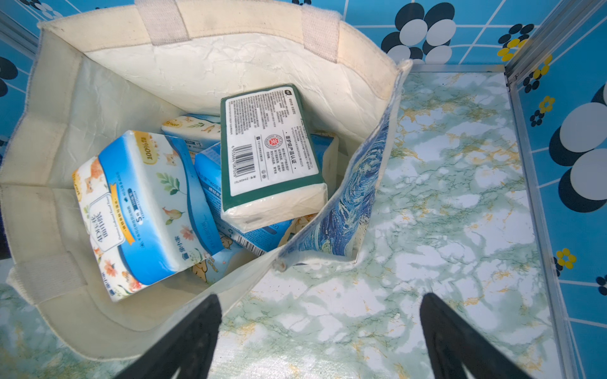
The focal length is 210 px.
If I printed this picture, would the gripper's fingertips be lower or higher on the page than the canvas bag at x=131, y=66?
Lower

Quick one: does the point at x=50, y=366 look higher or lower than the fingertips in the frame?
Lower

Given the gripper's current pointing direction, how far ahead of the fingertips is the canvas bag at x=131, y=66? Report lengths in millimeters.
~197 mm

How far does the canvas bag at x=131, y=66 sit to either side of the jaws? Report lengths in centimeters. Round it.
Left 20 cm

